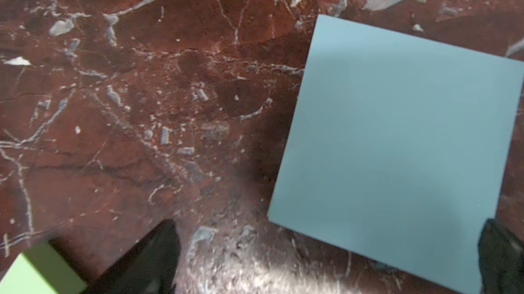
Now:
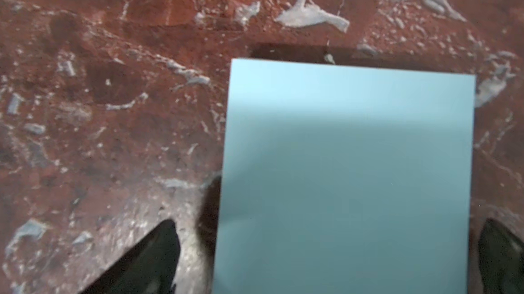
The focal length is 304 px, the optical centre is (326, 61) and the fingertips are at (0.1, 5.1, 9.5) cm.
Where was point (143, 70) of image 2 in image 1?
[263, 80]
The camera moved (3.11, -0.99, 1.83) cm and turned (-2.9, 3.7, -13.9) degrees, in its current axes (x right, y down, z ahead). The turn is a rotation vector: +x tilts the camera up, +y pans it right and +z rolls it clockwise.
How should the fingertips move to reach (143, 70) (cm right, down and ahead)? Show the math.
In image 1: (263, 80)
Lens distortion: small
With the camera's turn undone = (263, 80) rotated by (2.9, -3.7, 13.9) degrees = (242, 47)
Shift in x = 242 − 143 = 99 px
Pixels from centre = 242 − 326 = -84 px
Depth = (focal length × move right − pixels from centre × move ahead) ÷ shift = (304 × 3.11 − (-84) × 1.83) ÷ 99 = (945.44 − (-153.72)) ÷ 99 = 1099.16 ÷ 99 = 11.1 cm
Right of the camera = (x − centre x) × depth ÷ focal length = (143 − 326) × 11.1 ÷ 304 = -6.7 cm
Down from the camera = (y − centre y) × depth ÷ focal length = (70 − 61) × 11.1 ÷ 304 = 0.3 cm
Offset = (right, down, depth) − fingertips = (-6.7, 0.3, 11.1) − (0.1, 5.1, 9.5) = (-6.8, -4.8, 1.6) cm
Between the fingers? no
